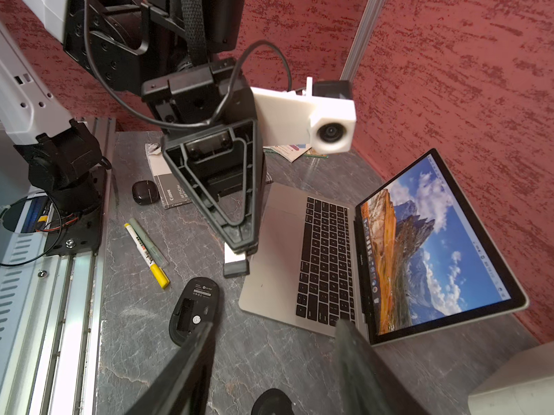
Compute the depth difference, the surface at [401, 143] minus the wireless mouse receiver at pixel [236, 265]. I need it in inches. Answer in JSON.
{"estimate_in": 22.0}
Which has the larger distance to the camera, the laptop at pixel [324, 251] or the surface at [151, 240]? Answer in JSON.
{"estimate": "laptop at pixel [324, 251]"}
Does the camera see the surface at [475, 323] from a shorter distance than the surface at [539, 377]? Answer in JSON.
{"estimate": false}
camera to the surface at [355, 239] distance pls
I need it in inches. Answer in JSON.
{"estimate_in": 20.4}
Is the surface at [430, 147] in excess of 11 inches from the lens? Answer in JSON.
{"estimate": true}
